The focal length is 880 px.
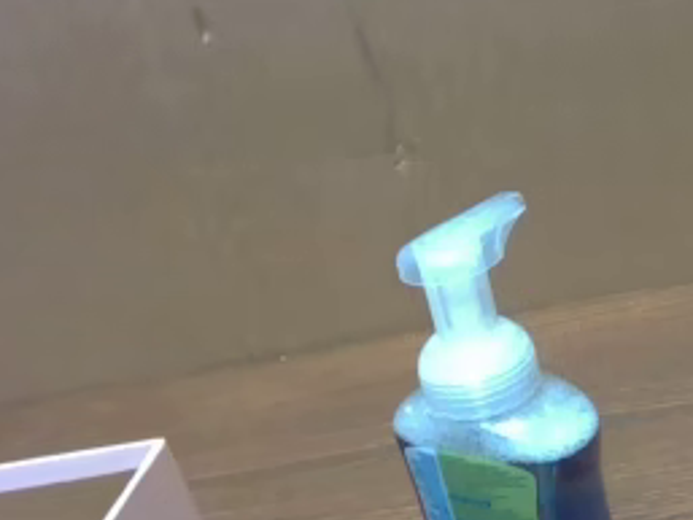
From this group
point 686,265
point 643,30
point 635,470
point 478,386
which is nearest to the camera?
point 478,386

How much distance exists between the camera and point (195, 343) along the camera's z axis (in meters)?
0.688

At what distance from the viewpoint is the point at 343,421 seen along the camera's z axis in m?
0.554

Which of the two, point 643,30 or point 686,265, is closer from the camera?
point 643,30

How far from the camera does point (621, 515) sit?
1.261ft

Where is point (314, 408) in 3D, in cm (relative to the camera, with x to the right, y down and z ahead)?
(-1.9, 9.7, 58.3)

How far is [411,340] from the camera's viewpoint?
64.0cm

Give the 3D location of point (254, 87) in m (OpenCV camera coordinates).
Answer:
(-0.055, -0.111, 0.604)

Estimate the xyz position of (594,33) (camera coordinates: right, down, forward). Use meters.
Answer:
(0.156, -0.142, 0.543)

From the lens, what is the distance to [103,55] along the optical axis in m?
0.617

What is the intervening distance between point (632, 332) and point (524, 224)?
10.7cm

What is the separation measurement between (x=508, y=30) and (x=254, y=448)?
30.4 centimetres

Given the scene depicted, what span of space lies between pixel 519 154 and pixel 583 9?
0.101 meters

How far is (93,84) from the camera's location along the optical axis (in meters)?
0.627

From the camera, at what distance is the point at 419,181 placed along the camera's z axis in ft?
1.980

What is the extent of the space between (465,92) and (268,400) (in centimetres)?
24.6

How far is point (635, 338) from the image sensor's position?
0.545 meters

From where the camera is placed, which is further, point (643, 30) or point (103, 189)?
point (103, 189)

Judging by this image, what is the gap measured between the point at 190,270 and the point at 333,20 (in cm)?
20.9

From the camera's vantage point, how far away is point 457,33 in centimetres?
56.2

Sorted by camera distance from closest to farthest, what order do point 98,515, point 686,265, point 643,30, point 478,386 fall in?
point 478,386, point 98,515, point 643,30, point 686,265

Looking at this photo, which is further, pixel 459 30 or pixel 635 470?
pixel 459 30

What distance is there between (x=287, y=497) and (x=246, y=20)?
0.980ft
